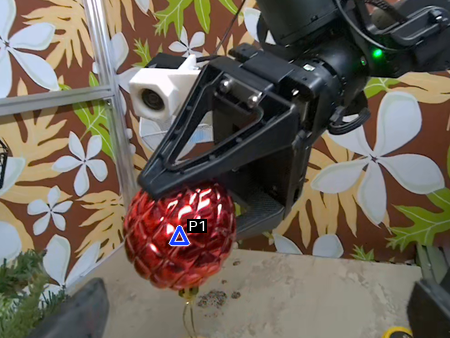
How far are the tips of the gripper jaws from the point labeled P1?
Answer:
5.3 centimeters.
